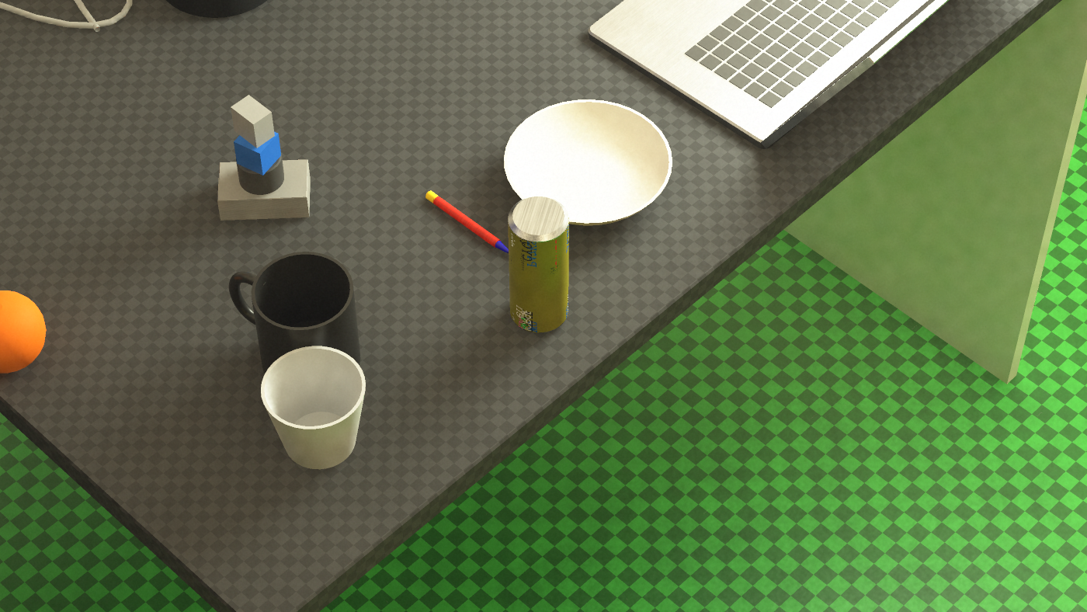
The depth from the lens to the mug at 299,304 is 2.11 m.
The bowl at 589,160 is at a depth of 2.25 m.
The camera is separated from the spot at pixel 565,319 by 2.13 m.
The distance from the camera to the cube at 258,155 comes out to 2.14 m.
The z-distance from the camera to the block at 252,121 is 2.12 m.
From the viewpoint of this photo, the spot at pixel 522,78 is 2.33 m away.
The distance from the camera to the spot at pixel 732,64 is 2.32 m.
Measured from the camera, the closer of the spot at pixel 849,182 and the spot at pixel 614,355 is the spot at pixel 614,355.
